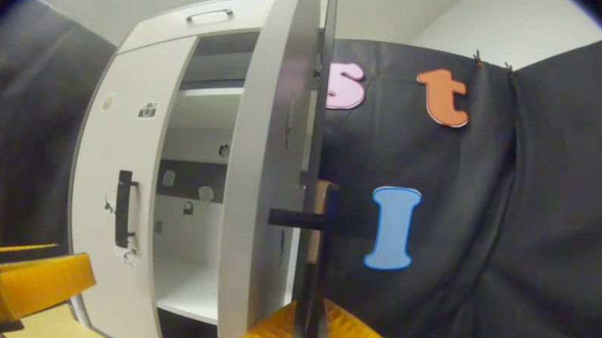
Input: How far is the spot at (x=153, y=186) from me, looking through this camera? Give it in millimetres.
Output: 350 millimetres.
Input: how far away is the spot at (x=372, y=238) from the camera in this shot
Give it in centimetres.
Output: 69.2 centimetres.
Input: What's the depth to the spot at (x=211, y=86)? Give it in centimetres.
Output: 68.1 centimetres.
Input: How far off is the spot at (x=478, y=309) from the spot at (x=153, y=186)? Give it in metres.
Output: 0.998 metres.
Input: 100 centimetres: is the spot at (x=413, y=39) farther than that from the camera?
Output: Yes.
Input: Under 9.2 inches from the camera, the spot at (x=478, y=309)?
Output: No.
